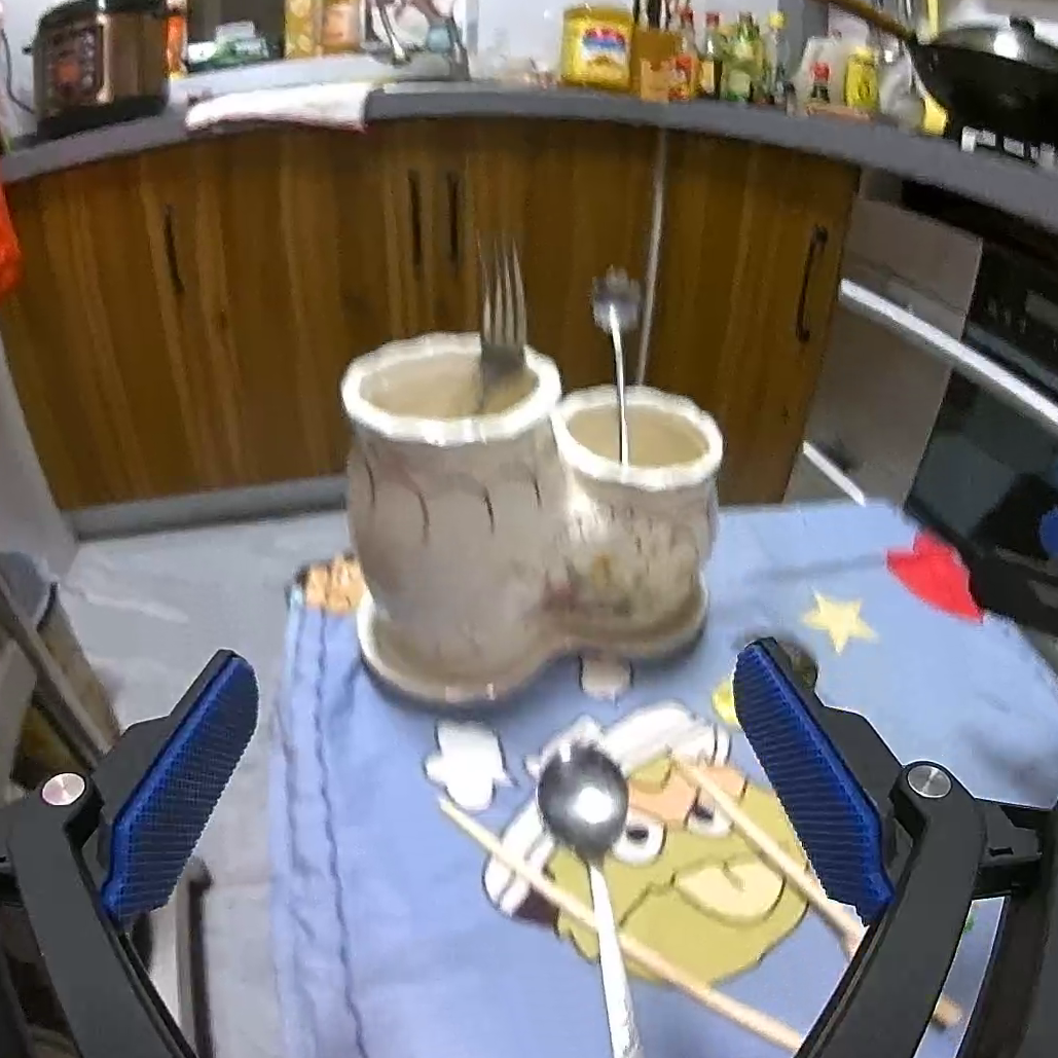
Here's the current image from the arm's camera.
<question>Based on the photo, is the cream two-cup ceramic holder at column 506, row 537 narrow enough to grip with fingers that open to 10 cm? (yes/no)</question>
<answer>no</answer>
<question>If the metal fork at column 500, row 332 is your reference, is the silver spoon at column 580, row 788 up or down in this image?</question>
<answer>down</answer>
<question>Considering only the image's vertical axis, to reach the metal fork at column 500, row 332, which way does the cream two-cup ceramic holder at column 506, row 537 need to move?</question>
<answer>up</answer>
